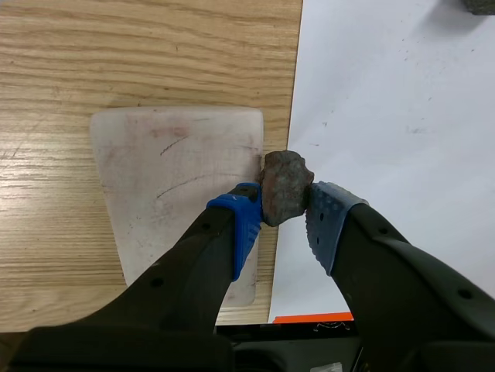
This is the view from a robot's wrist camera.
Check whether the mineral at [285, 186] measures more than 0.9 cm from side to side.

Yes

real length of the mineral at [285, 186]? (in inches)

About 1.2 in

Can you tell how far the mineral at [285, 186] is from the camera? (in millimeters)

About 126 mm

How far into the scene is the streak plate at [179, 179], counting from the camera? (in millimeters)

About 114 mm

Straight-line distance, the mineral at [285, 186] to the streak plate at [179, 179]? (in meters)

About 0.043 m

